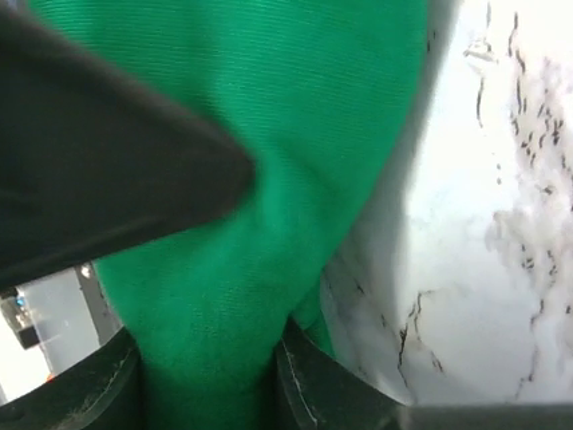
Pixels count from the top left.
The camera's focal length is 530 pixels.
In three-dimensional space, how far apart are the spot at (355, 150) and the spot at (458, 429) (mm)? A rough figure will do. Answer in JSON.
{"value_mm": 73}

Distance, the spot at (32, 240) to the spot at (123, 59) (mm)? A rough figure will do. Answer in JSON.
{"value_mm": 36}

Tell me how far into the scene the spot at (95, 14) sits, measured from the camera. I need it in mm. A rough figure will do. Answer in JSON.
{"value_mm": 89}

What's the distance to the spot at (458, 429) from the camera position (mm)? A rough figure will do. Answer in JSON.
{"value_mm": 33}

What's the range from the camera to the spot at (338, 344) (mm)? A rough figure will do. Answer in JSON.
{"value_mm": 149}

